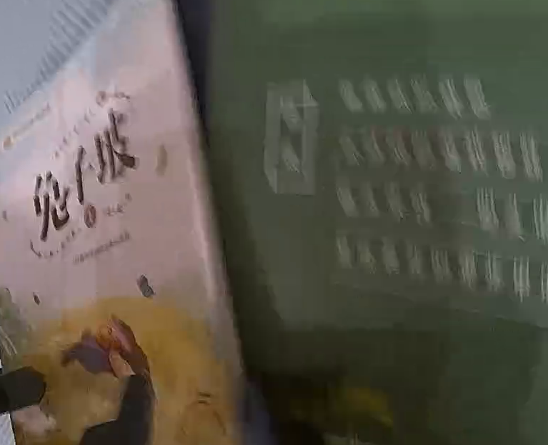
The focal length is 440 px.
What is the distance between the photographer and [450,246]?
119 mm

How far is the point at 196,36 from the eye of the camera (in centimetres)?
17.2

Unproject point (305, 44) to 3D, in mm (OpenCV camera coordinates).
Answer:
(13, -62, 147)

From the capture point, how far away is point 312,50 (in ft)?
0.476

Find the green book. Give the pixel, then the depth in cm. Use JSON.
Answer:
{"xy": [459, 170], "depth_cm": 11.9}

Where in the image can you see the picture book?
(109, 257)

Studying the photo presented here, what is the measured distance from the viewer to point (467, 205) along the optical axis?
0.384ft

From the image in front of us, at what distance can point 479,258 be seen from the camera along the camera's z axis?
0.375 feet

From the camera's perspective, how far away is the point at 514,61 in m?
0.111

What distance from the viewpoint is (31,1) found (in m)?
0.278

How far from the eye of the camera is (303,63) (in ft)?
0.481
